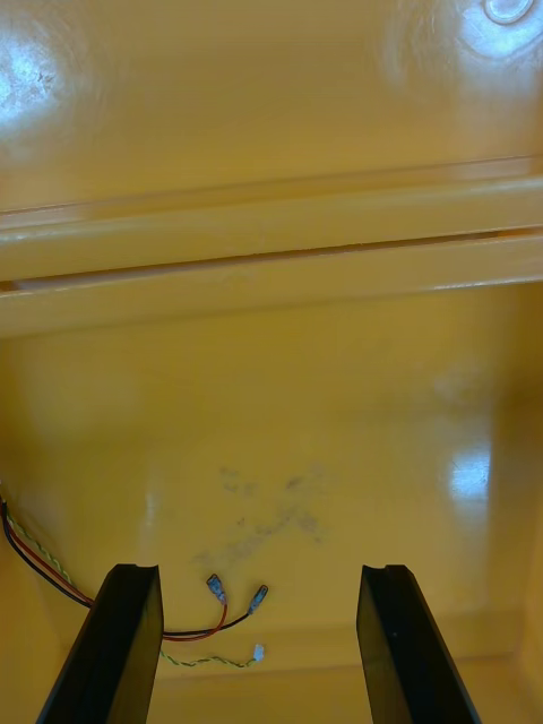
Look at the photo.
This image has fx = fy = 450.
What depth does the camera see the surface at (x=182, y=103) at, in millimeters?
Roughly 175 mm.
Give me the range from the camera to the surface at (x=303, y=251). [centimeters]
Roughly 13.5 cm.
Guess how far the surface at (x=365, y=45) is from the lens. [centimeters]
Roughly 16.8 cm.
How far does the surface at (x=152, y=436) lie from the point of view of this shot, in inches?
Roughly 9.0 in.
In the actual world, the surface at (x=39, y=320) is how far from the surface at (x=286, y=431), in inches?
Roughly 5.2 in.
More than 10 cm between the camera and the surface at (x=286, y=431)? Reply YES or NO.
YES.
